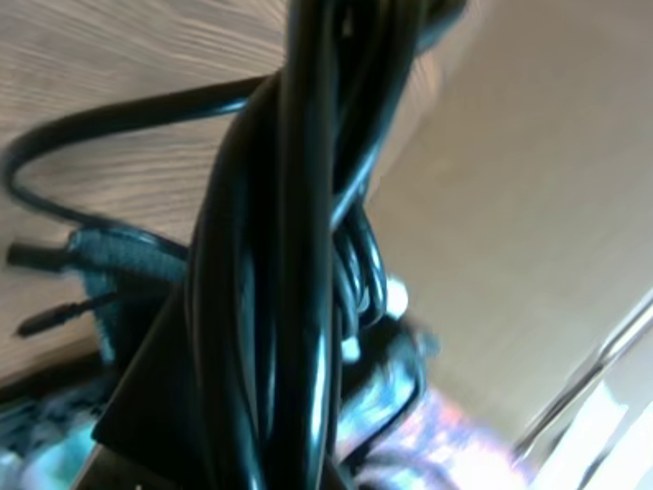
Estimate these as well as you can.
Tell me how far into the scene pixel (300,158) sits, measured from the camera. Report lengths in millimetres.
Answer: I'd say 76mm.
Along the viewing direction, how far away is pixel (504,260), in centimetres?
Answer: 87.8cm from the camera.
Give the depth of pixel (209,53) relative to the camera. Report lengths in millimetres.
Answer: Pixel (209,53) sits about 334mm away.
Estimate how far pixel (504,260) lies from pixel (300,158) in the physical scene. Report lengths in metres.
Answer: Around 0.851m, point to point.
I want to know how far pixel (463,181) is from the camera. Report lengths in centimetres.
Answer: That's 89.1cm.
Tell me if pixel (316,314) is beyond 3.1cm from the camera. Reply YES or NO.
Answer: YES
